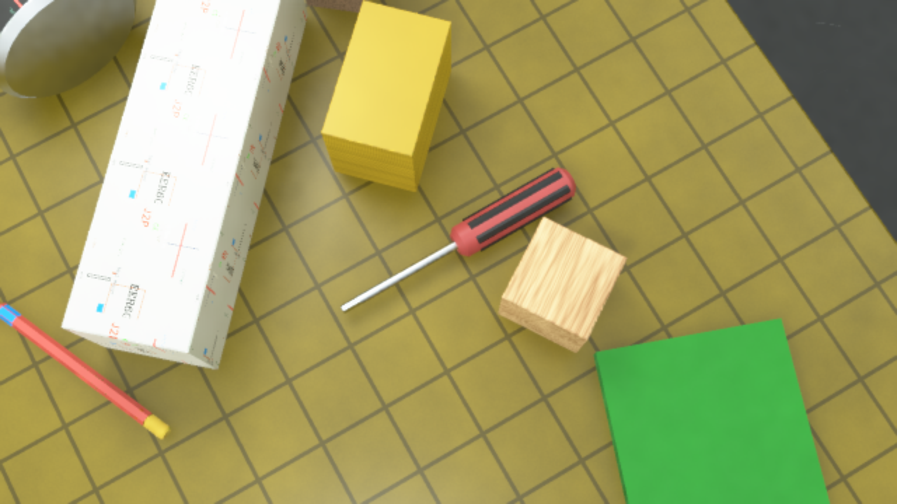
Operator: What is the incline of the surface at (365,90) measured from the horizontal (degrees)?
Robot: approx. 0 deg
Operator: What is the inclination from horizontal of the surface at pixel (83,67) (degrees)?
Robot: approx. 90 deg
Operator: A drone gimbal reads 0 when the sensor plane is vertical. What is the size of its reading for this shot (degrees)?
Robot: approx. 76 deg
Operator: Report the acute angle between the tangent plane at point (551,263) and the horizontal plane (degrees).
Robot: approx. 0 deg
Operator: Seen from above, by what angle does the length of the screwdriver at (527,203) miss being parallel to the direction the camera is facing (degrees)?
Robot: approx. 60 deg
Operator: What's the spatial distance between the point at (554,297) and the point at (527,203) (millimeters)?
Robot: approx. 62 mm
